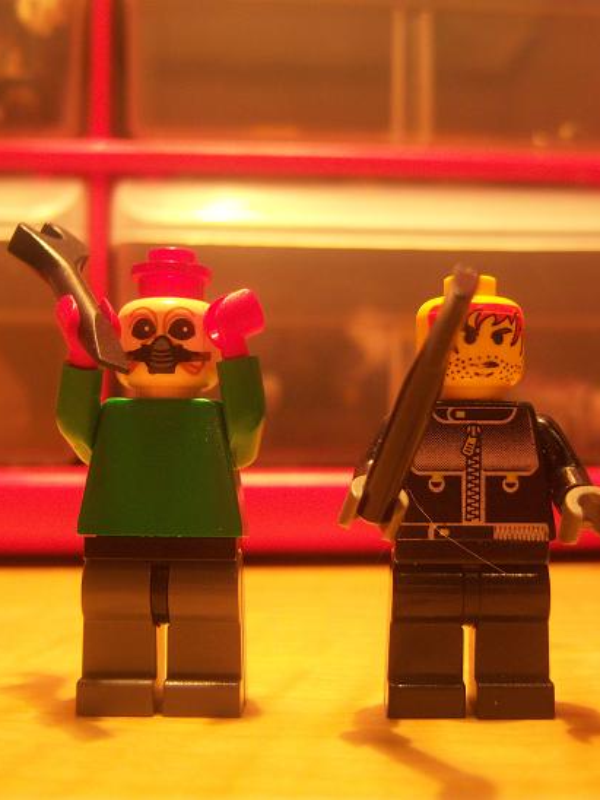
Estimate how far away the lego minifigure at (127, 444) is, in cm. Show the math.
Endpoints: (153, 249), (153, 716)
Real size ≈ 4.4 cm
Size in the image = 716 - 249 = 467 px
Focal length ≈ 1110 px
Depth = focal length · real size / size in the image = 1110 · 4.4 / 467 = 10.5 cm
